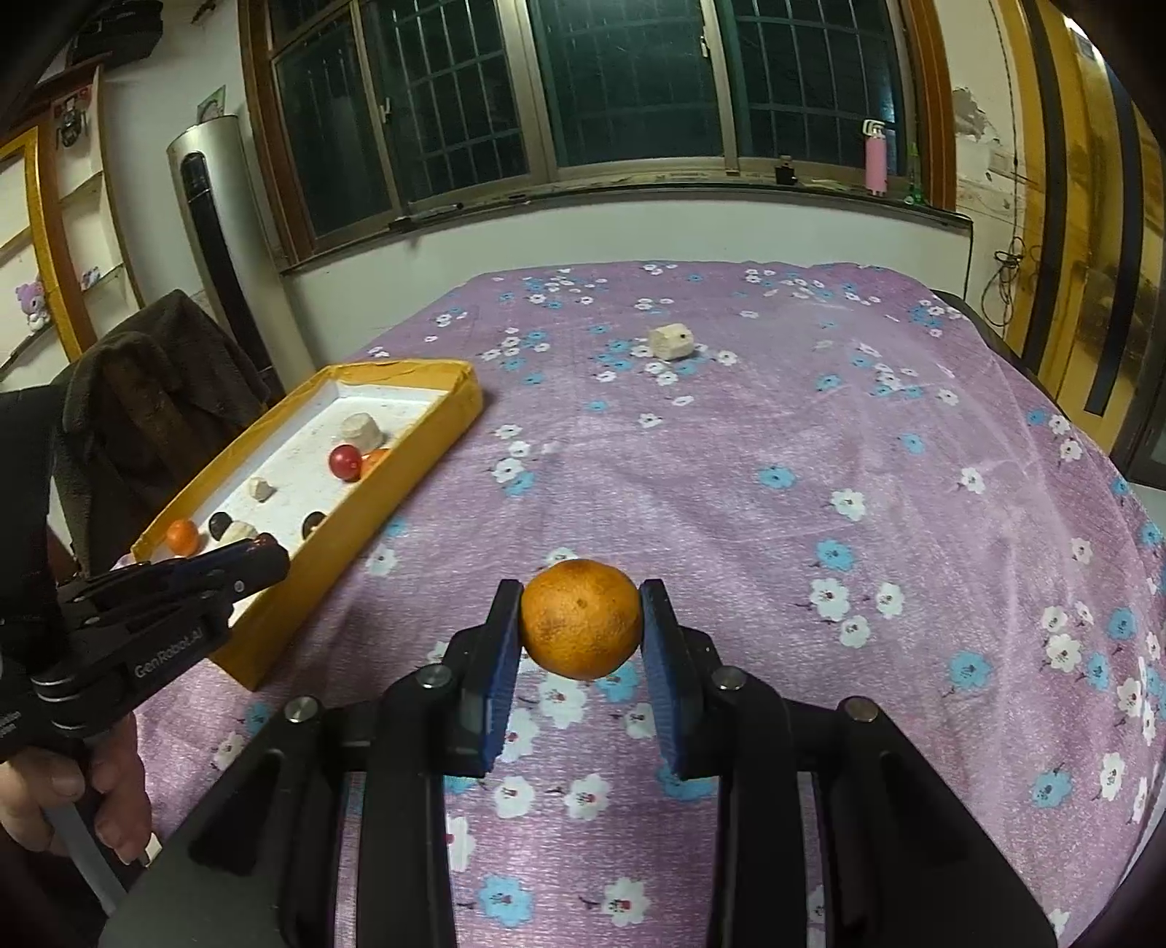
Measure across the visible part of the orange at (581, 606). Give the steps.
Physical size ≈ 2.9 cm
Opposite edges: (581, 559), (581, 680)
Apparent size = 680 - 559 = 121 px
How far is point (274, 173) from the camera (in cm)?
129.6
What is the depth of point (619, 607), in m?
0.100
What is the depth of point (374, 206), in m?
1.463
